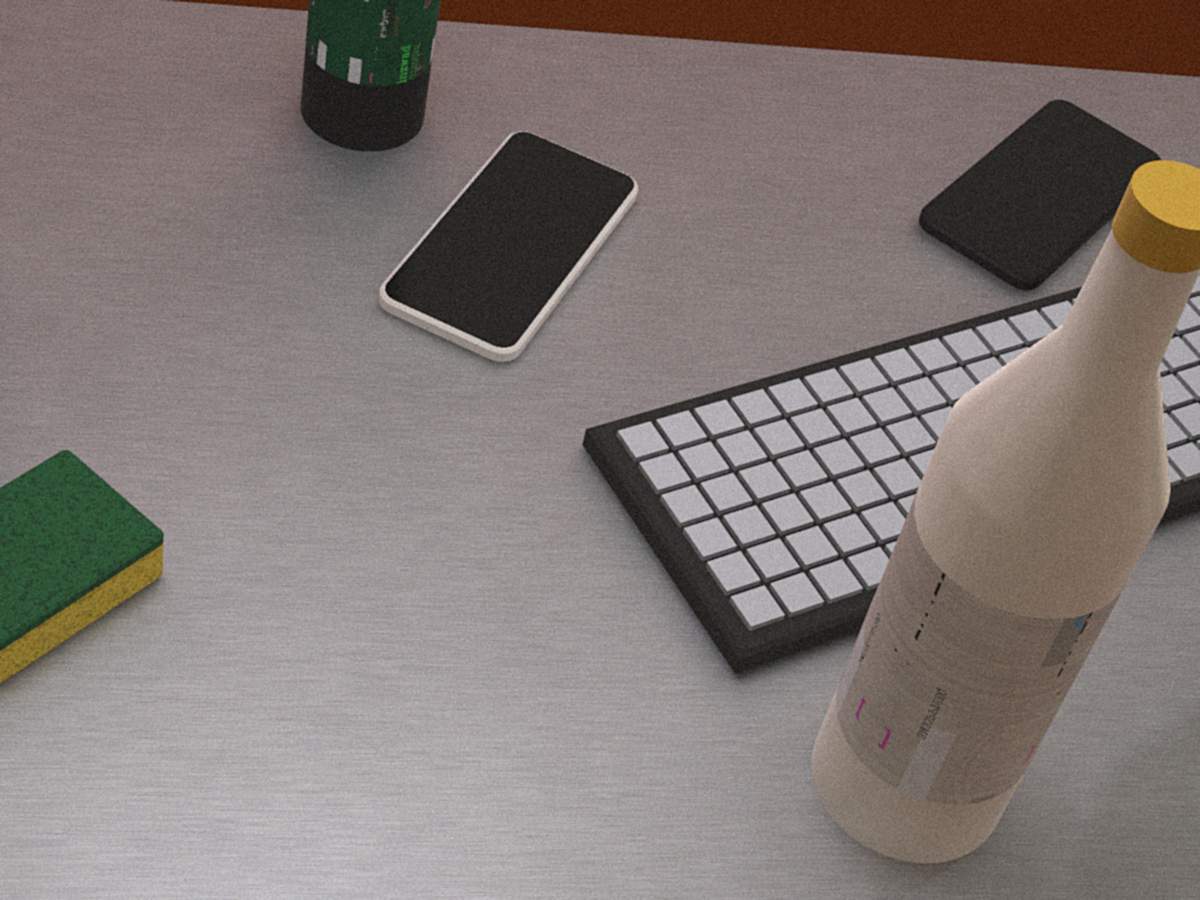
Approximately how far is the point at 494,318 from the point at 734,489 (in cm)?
13.9

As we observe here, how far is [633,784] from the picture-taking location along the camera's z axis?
83.6cm

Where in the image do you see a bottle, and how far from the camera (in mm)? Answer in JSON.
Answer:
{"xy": [1014, 551], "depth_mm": 705}

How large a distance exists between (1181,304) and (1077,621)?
0.124m

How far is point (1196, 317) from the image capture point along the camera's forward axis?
1046mm

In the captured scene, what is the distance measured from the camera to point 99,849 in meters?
0.780

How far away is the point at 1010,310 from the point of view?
1032mm

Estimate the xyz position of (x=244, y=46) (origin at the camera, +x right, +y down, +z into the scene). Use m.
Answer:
(-0.175, -0.199, 1.092)

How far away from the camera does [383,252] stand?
1009 millimetres

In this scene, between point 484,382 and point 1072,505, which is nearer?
point 1072,505

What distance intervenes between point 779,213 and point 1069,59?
168.5cm

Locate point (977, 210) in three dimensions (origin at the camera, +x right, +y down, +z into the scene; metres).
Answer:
(0.185, -0.117, 1.087)

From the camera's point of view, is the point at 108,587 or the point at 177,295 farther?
the point at 177,295

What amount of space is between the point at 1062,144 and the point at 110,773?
59.7 cm

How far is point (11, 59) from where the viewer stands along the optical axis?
3.468 ft

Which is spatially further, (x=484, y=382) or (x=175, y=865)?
(x=484, y=382)

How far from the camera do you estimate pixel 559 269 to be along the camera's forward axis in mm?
1009

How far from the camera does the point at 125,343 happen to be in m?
0.945
